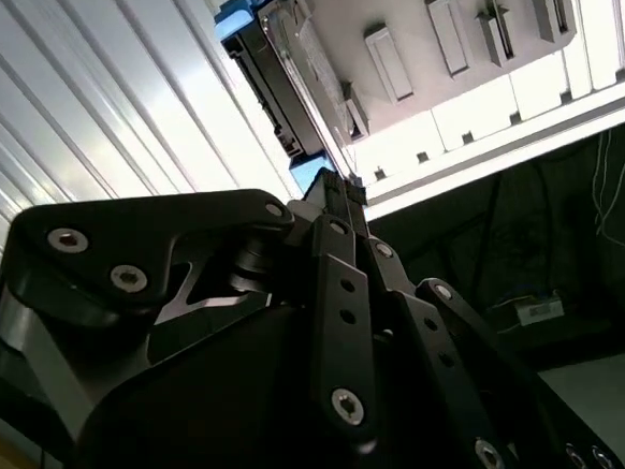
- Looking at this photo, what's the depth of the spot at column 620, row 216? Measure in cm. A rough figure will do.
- The camera is 134 cm from the spot at column 620, row 216.
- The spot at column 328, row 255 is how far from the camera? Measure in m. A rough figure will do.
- I'd say 0.10 m.
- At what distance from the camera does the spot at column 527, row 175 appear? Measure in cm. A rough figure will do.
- The depth is 126 cm.
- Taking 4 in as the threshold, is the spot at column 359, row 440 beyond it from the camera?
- no
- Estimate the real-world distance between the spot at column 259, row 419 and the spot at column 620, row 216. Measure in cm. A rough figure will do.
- That's roughly 161 cm.
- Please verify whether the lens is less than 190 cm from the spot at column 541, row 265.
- yes
